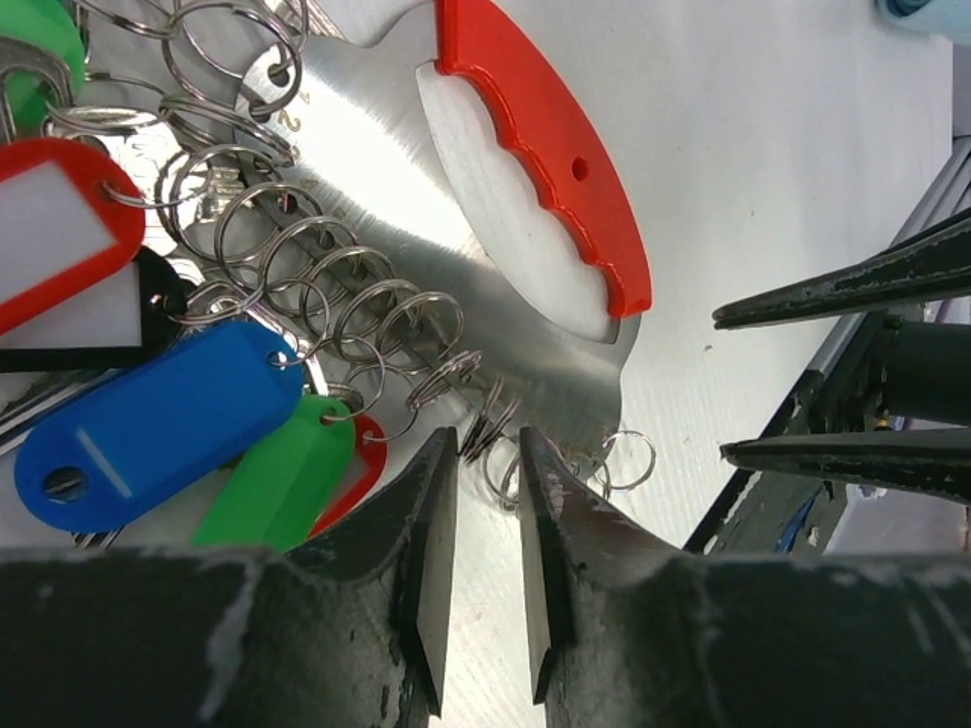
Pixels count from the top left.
> Suppose the green tag near [289, 476] got nudged directly away from the red grip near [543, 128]. Would it move to the right or left in the image?
left
> If you reflected this image in a mirror held along its side edge, would the reflection show the red grip to the left or right of the green tag near [289, 476]?
left
> If a loop walks image rows from top to bottom, which of the red grip or the blue tag near [140, 439] does it hit first?
the red grip
> If this photo were flipped upside down, would the blue tag near [140, 439] appear above the red grip?
yes
> Does dragging the blue tag near [140, 439] rightward take it away from the middle of the image?
no
> Which of the blue tag near [140, 439] or the red grip could the wrist camera touch with a longer straight move?
the red grip
